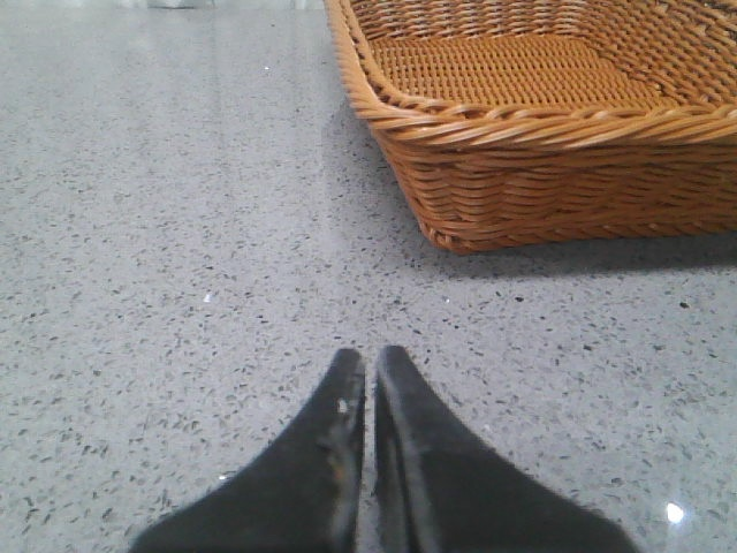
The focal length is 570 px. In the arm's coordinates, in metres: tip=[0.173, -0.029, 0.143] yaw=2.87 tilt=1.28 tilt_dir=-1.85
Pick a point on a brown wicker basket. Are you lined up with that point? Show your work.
Brown wicker basket: pixel (531, 121)
Where the gripper would land, going straight down: (358, 513)
Gap right in the picture ≈ 0.047 m
Gap up in the picture ≈ 0.085 m
Picture right, in the arm's axes = (cos(yaw), sin(yaw)) = (cos(2.87), sin(2.87)) = (-0.963, 0.268)
Picture up, in the arm's axes = (-sin(yaw), cos(yaw)) = (-0.268, -0.963)
Move = gap right × picture right + gap up × picture up = 0.047 × (-0.963, 0.268) + 0.085 × (-0.268, -0.963) = (-0.068, -0.069) m
New position = tip + move = (0.173, -0.029) + (-0.068, -0.069) = (0.105, -0.098) m
Distance to move = √((-0.068)² + (-0.069)²) = 0.097 m
Lined up (within 0.02 m)? 0.097 ≥ 0.02, so no
